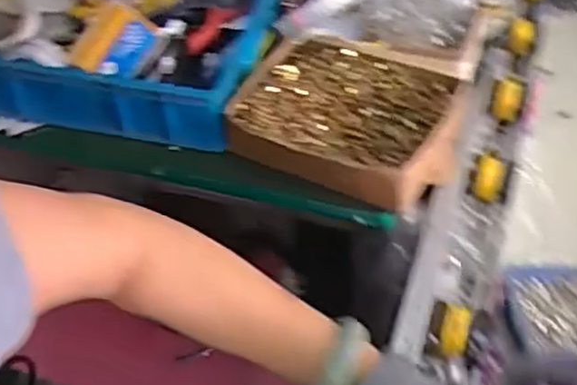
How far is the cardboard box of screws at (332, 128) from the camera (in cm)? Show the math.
Edges: (235, 92), (451, 162)
True size ≈ 24.7 cm
Apparent size = √((451 - 235)² + (162 - 92)²) = 227 px
Focal length ≈ 720 px
Depth = focal length × true size / apparent size = 720 × 24.7 / 227 = 78.3 cm
